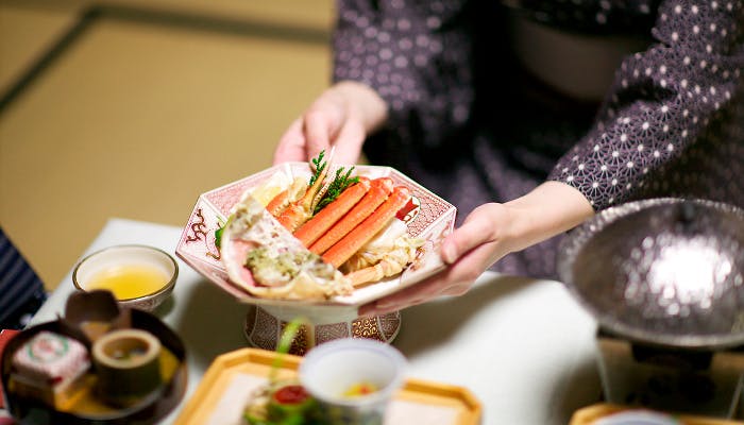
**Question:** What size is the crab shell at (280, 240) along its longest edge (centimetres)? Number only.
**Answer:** 11.3

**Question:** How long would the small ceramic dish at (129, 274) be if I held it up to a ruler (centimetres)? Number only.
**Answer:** 9.4

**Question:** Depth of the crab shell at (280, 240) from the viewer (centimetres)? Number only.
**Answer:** 109.6

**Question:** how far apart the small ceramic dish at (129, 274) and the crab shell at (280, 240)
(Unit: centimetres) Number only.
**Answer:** 18.3

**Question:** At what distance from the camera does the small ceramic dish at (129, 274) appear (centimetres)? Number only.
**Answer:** 120.0

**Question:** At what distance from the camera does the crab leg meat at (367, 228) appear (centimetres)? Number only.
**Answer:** 112.2

